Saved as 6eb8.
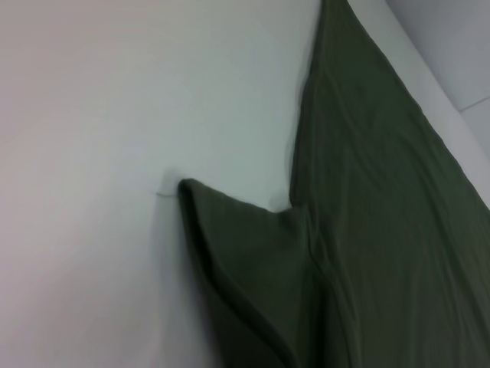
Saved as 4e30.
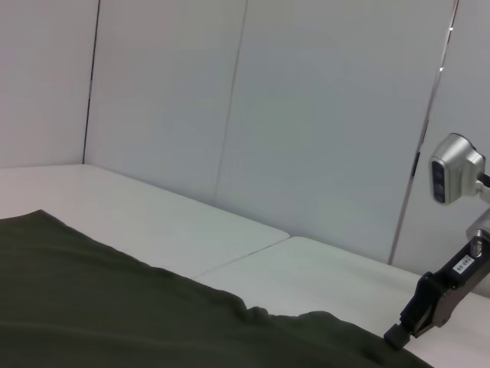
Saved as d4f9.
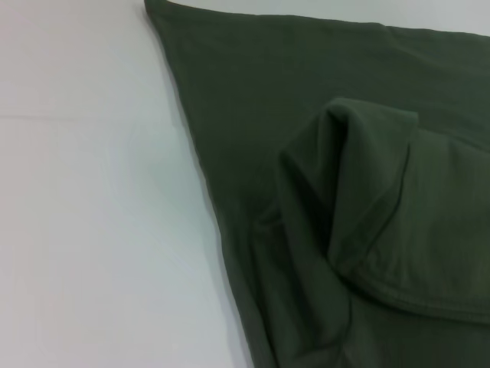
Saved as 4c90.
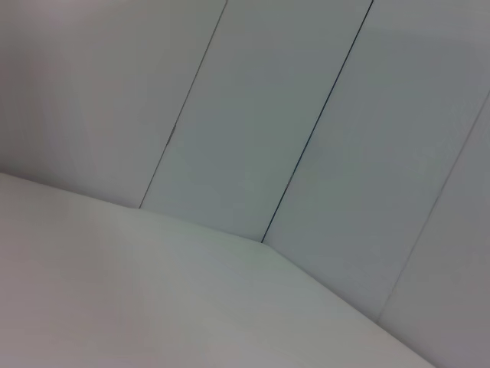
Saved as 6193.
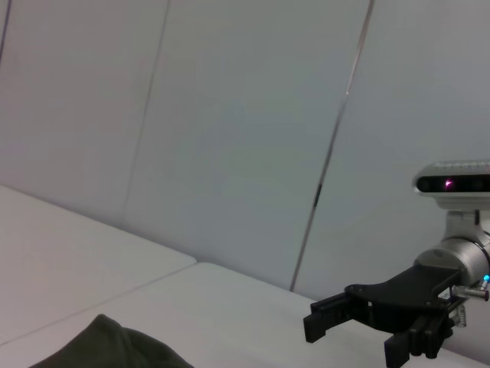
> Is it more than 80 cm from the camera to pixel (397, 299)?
no
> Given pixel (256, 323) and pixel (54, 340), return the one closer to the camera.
That's pixel (54, 340).
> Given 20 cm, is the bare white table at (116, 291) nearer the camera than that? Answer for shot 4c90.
no
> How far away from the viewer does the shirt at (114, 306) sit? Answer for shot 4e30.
That's 48.5 cm.
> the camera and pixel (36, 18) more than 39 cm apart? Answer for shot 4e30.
yes
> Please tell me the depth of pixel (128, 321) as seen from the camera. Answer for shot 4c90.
47.4 cm, roughly.
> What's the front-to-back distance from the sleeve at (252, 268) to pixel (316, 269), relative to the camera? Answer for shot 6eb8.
About 3.9 cm further away.
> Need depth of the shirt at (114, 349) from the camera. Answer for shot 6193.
Around 44.8 cm.
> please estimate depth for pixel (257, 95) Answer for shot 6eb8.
I'd estimate 31.7 cm.
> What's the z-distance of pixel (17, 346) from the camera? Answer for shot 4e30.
Somewhere near 39.5 cm.
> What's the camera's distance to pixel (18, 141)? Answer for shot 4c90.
Pixel (18, 141) sits about 79.9 cm away.
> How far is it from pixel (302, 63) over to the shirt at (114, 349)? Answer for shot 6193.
I'd say 54.4 cm.
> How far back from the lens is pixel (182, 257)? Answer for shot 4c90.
Roughly 76.4 cm from the viewpoint.
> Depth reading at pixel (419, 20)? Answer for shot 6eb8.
The camera is 83.8 cm from pixel (419, 20).
